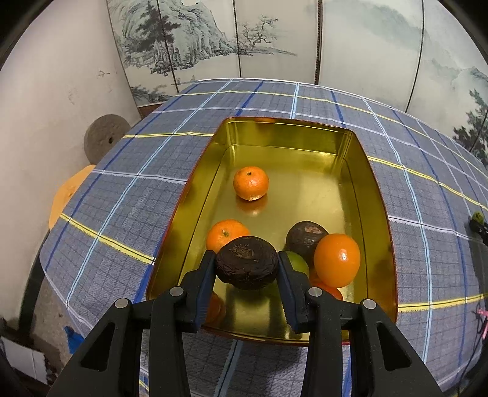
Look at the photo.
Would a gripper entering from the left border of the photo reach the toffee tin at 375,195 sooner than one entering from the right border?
no
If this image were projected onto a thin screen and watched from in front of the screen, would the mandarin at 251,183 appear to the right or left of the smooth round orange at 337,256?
left
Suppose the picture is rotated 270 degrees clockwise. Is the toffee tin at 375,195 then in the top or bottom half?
top
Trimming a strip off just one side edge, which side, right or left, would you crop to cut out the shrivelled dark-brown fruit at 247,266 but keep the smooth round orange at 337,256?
left
